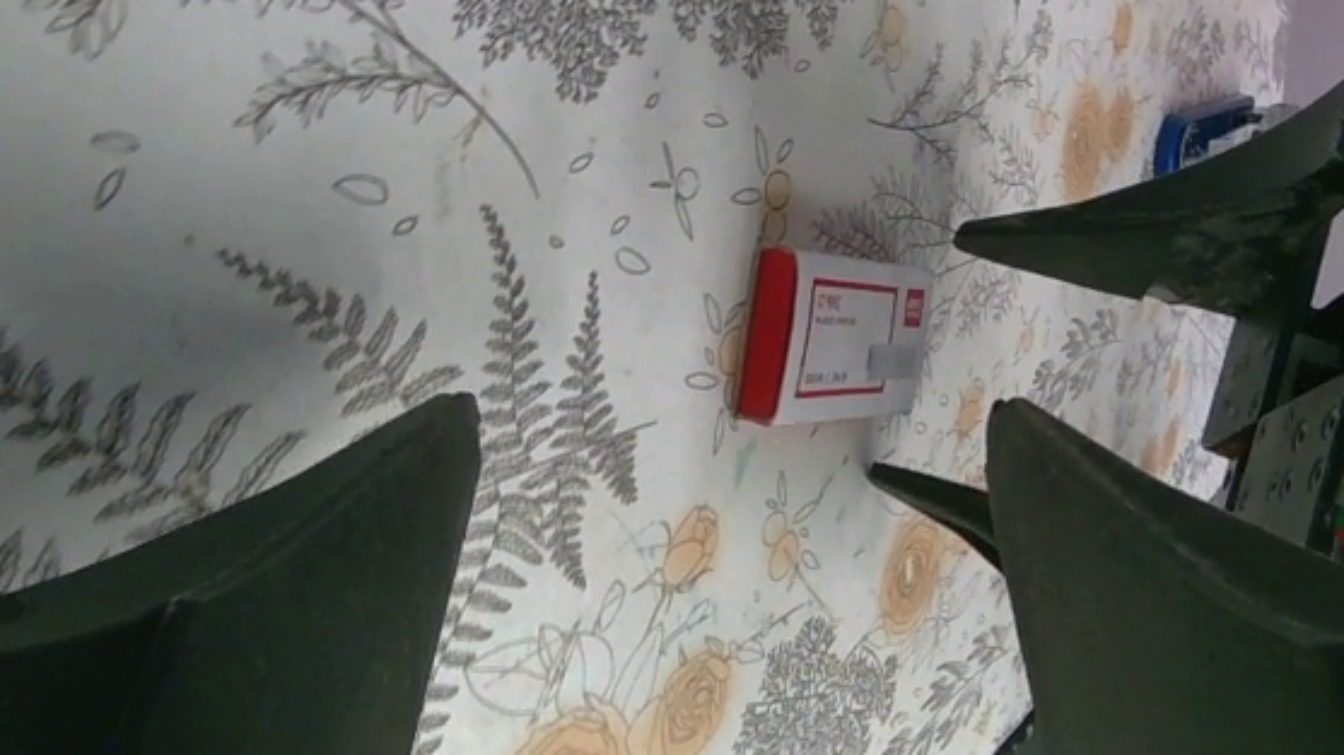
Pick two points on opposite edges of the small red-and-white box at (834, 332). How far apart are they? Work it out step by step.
Actual size ≈ 3.8 cm
Edge pixels: (821, 420), (847, 258)
Apparent size = √((847 - 821)² + (420 - 258)²) = 164 px
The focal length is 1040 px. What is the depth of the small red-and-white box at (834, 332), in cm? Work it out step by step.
Distance from the camera = focal length · actual size / apparent size = 1040 · 3.8 / 164 = 24.1 cm
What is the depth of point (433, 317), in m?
0.162
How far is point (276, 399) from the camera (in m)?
0.143
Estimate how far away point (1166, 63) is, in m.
0.459
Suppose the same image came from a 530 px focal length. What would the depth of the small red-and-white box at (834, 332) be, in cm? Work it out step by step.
Distance from the camera = focal length · actual size / apparent size = 530 · 3.8 / 164 = 12.3 cm
